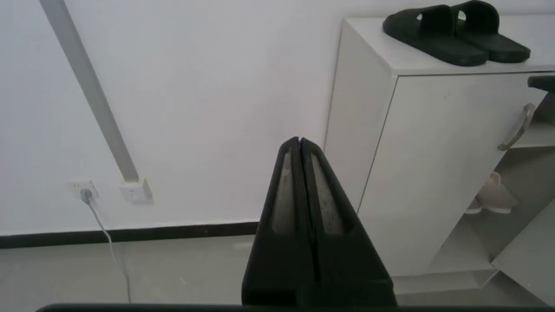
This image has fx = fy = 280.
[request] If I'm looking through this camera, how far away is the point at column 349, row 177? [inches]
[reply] 22.1 in.
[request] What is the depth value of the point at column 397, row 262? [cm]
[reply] Looks like 69.0 cm.
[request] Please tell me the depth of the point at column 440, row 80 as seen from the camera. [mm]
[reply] 360 mm or so.
